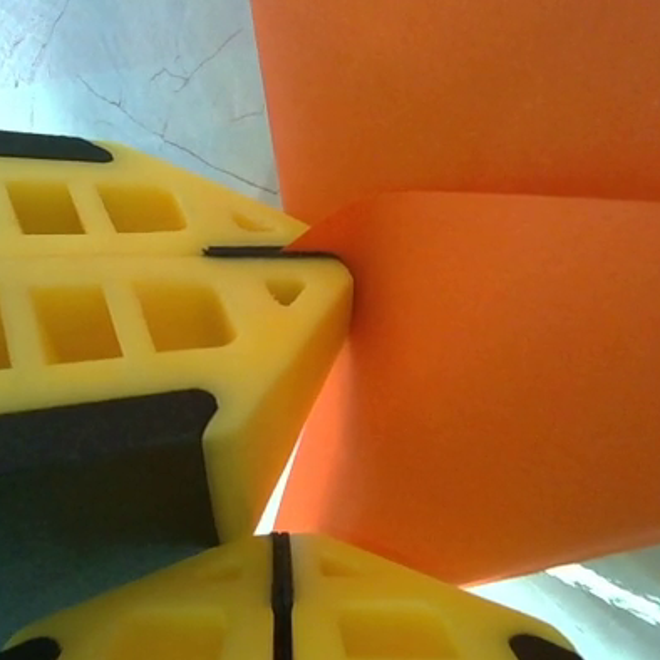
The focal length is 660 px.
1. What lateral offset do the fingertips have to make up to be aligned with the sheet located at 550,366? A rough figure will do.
It comes to 3 centimeters to the right.
